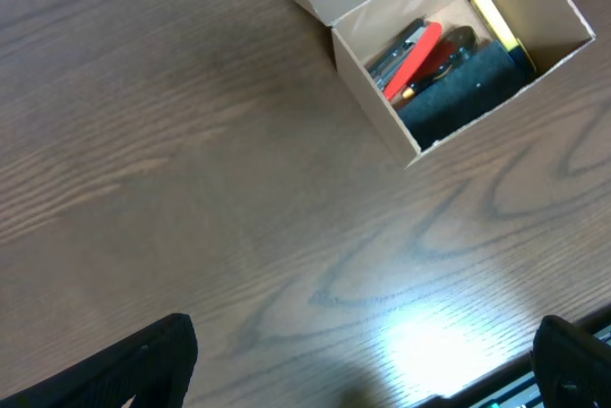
Q1. What left/right and up/down correction puts the box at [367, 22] dead ahead of the jaws? Use a full sentence.
A1. Lining up the fingers on the box means moving them 0.5 cm to the right and 7.4 cm up.

Q2. What's the camera depth reading for the box? Use a full sentence.
A2. Along the camera's viewing axis, the box is 34.6 cm out.

